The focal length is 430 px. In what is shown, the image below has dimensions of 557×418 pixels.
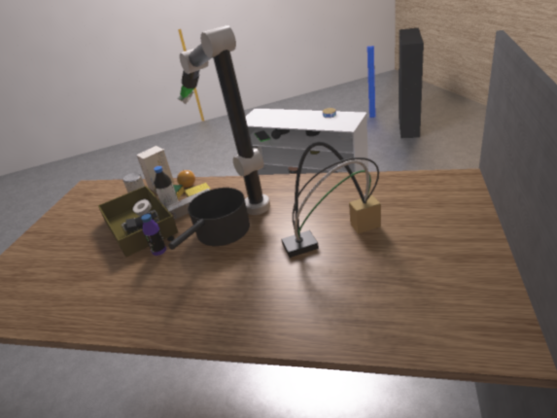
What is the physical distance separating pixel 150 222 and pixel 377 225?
0.750 m

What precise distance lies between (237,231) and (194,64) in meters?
0.628

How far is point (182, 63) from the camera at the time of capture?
158.8cm

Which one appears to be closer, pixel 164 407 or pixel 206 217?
pixel 206 217

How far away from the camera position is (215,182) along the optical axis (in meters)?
1.829

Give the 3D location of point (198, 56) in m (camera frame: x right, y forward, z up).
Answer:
(-0.271, 1.436, 0.517)

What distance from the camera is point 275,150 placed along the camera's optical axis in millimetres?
2925

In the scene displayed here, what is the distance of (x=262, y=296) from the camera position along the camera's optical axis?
4.036 feet

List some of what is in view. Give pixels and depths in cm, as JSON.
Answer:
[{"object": "box", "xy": [152, 161], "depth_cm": 177.3}, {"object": "bottle", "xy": [164, 188], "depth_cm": 162.2}, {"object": "pot", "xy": [213, 209], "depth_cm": 159.1}]

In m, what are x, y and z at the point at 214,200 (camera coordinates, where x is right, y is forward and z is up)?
(-0.238, 1.576, 0.031)

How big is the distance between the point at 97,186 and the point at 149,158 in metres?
0.375

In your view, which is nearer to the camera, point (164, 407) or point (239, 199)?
point (239, 199)

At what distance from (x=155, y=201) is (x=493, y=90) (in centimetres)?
128.6

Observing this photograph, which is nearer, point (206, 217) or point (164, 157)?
point (206, 217)

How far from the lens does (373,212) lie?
1.370m

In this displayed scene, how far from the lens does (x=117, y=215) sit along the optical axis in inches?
67.54

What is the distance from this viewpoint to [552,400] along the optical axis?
3.119 ft

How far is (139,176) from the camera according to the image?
173.9 cm
